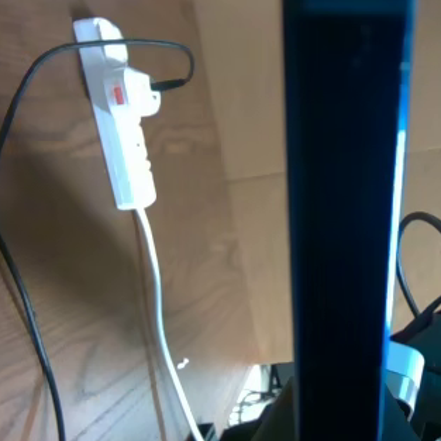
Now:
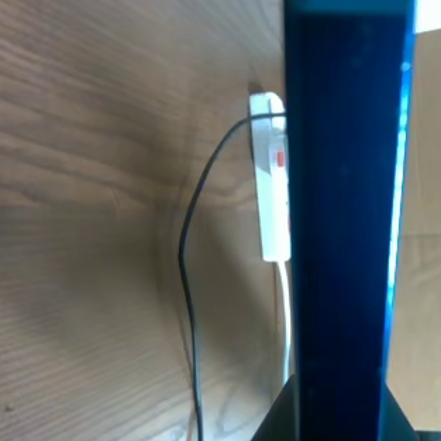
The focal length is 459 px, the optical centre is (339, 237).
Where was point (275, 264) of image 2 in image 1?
[134, 212]
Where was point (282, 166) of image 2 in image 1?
[124, 104]
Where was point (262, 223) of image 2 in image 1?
[112, 169]
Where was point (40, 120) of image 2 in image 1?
out of view
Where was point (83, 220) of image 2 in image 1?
out of view
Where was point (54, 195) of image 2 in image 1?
out of view
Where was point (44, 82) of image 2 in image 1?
out of view
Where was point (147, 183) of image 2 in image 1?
out of view
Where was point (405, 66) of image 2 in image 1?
on the gripper
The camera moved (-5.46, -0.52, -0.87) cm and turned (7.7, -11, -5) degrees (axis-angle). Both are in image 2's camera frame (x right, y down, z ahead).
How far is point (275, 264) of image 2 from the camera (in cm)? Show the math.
Same point in image 1: (134, 212)
Lens distortion: small
Corrected for the turn = (134, 212) rotated by (-7.7, 11, 5) degrees = (233, 261)
Disparity in x = 233 − 275 = -42 px
Pixels from centre = 233 − 339 = -106 px
Depth = (focal length × move right − pixels from centre × move ahead) ÷ disparity = (459 × (-5.46) − (-106) × (-0.87)) ÷ (-42) = (-2506.14 − 92.22) ÷ (-42) = -2598.36 ÷ (-42) = 61.9 cm
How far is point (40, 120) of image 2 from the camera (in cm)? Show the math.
Same point in image 1: out of view, so can't triangulate
Depth by eye ≈ 26.5 cm
